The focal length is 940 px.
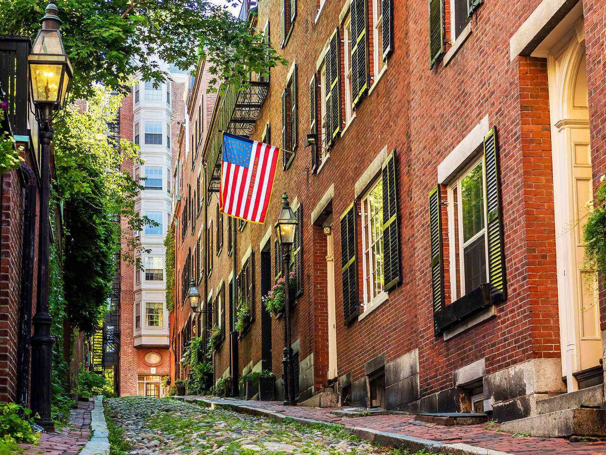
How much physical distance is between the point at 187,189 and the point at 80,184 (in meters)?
29.9

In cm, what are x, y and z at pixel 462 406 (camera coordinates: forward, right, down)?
(1093, 185, 208)

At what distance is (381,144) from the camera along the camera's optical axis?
14.7 m

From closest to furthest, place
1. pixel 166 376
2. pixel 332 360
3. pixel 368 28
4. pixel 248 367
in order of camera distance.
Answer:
pixel 368 28
pixel 332 360
pixel 248 367
pixel 166 376

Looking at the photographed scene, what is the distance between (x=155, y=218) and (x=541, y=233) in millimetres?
60197

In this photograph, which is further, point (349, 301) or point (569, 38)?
point (349, 301)

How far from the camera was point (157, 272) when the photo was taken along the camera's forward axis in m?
67.1

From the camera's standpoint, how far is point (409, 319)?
13.2 meters

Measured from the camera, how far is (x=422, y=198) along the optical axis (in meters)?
12.5

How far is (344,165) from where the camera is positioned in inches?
675

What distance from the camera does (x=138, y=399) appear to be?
96.4 ft

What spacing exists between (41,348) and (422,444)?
432 centimetres

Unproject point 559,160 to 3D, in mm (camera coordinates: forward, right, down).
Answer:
(9321, 2539, -659)

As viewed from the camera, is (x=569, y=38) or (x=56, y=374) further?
(x=56, y=374)

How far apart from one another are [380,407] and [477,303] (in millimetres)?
5178

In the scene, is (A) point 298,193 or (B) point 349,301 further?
(A) point 298,193

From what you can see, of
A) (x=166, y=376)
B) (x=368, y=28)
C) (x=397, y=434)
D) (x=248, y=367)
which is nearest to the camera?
(x=397, y=434)

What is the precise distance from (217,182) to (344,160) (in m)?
19.0

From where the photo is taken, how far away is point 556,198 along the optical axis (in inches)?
365

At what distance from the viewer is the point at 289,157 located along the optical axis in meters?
22.4

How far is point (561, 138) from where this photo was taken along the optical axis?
30.6ft

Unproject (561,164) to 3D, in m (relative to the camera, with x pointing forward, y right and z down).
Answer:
(9.28, 2.55, -0.62)

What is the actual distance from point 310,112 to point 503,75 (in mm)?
10368
